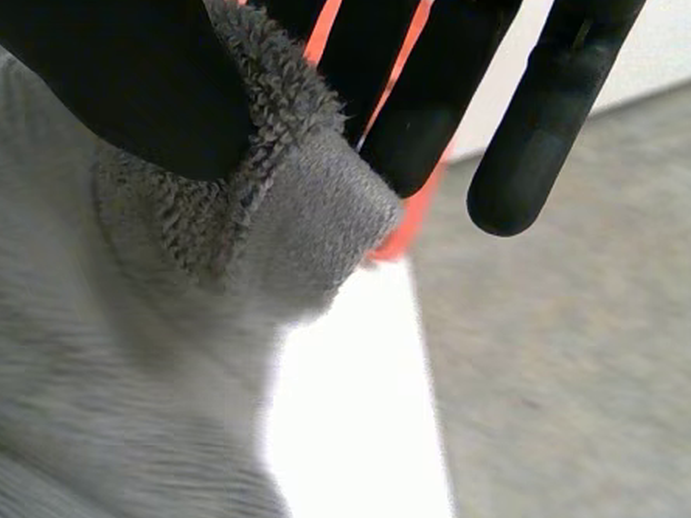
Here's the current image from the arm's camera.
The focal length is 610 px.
How far does the spot at (671, 242) sit from the spot at (516, 480) (cm)?
31.1 centimetres
Depth reading at the spot at (350, 360) (cm)?
43.9 centimetres
What distance is the spot at (517, 340) from the camera at (cm)?
69.8 centimetres
Given 8 centimetres, is the spot at (489, 194) nearer the camera than that?
nope
What's the range from the camera to the spot at (516, 480) (cm)?
62.1 centimetres
In three-dimensional space, how far apart are the spot at (418, 462) and the spot at (350, 11) (cm)?
46.6 centimetres
is the spot at (671, 242) further away than 200 centimetres from cam
nope
How far are the spot at (517, 340) and the spot at (350, 360) from each other (cm)?
32.1 centimetres
